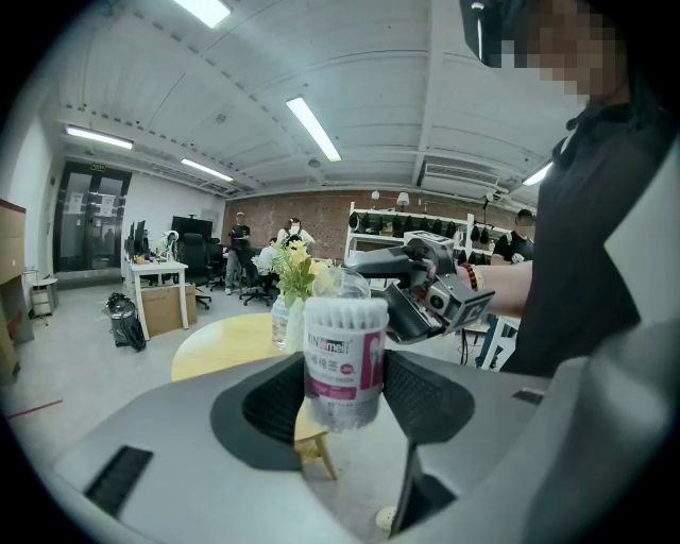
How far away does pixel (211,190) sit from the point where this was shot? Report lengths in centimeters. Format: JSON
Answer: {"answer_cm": 371}
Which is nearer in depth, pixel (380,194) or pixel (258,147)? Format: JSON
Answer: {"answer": "pixel (258,147)"}
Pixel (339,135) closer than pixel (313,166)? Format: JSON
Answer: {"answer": true}
